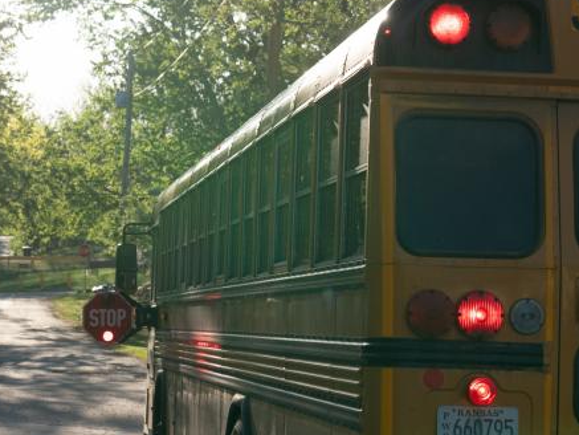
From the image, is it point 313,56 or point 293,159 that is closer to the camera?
point 293,159

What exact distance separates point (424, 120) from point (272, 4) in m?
24.0

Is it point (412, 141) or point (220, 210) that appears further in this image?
point (220, 210)

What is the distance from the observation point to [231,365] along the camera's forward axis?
10.0 metres

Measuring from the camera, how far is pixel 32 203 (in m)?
52.5

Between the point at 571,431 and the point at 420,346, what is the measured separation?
2.19ft

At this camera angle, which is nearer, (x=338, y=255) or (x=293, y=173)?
(x=338, y=255)

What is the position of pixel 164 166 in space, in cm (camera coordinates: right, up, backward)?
(-402, 164, -5495)

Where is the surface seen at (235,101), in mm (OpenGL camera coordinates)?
(-1492, 3188, -46784)

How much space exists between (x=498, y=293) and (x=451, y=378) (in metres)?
0.37

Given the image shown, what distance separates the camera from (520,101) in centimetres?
647

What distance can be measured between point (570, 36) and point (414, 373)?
1449mm

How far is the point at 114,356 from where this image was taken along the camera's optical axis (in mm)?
43459

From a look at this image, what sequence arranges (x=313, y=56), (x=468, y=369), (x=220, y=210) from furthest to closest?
(x=313, y=56) → (x=220, y=210) → (x=468, y=369)

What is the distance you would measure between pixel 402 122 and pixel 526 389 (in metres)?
1.11

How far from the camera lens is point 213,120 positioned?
48357 millimetres

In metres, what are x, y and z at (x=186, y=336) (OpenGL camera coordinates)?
(-0.76, -0.88, -12.49)

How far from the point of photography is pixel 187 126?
49821mm

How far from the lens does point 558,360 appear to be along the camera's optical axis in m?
6.29

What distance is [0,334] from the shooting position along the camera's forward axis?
5407 cm

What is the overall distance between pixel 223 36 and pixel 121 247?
2840cm

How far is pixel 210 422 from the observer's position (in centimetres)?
1087

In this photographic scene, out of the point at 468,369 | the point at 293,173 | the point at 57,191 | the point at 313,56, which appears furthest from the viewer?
the point at 57,191
